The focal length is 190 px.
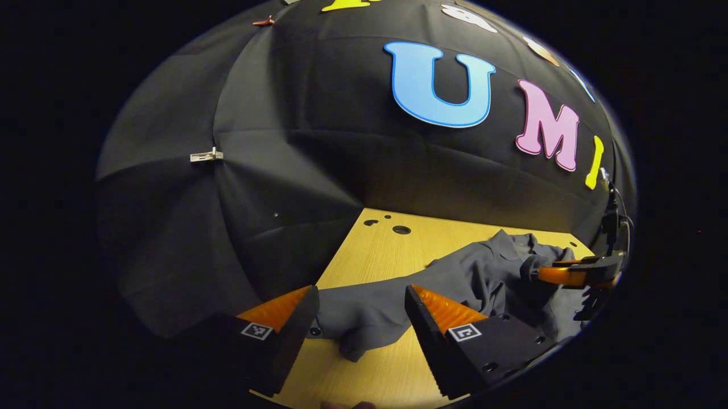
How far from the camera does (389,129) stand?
0.461 metres

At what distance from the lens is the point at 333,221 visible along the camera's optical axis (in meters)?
0.649

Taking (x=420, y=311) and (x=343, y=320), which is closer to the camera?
(x=420, y=311)

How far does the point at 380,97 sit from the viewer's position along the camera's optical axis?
0.410m

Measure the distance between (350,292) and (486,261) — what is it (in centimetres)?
33.2

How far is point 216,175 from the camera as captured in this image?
0.383 m

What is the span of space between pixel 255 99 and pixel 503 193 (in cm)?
87.8

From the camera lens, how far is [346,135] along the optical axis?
493 mm

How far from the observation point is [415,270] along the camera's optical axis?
0.348 meters

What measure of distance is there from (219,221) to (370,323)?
1.585ft

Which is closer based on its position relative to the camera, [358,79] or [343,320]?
[343,320]

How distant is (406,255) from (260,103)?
64.3 centimetres

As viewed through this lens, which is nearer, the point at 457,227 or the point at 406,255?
the point at 406,255

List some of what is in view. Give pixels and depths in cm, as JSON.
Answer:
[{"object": "black cloth wall", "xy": [285, 170], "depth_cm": 52.1}, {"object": "shirt", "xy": [483, 278], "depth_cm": 27.0}]

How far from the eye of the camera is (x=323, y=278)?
30.8 centimetres

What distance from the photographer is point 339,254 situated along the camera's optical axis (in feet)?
1.286

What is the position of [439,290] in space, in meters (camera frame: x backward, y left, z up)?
(-0.258, -0.128, -0.156)

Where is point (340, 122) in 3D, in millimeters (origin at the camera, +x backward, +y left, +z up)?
(-470, 64, 280)
